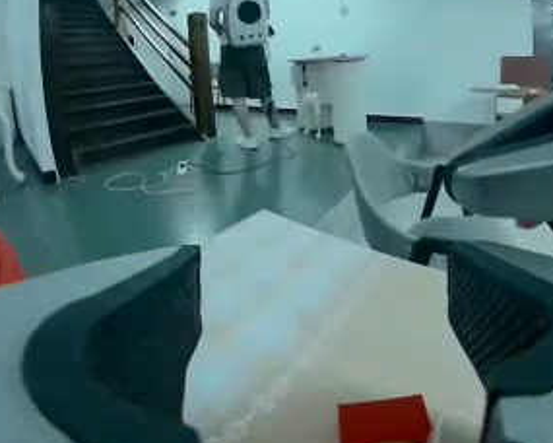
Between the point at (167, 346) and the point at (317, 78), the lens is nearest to the point at (167, 346).
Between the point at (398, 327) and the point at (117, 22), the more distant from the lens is the point at (117, 22).
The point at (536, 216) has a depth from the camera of 0.10 metres.
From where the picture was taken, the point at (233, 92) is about 2.29 metres away.
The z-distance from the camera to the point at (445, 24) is 2.01 metres.
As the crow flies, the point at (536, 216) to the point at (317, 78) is 2.68 metres.
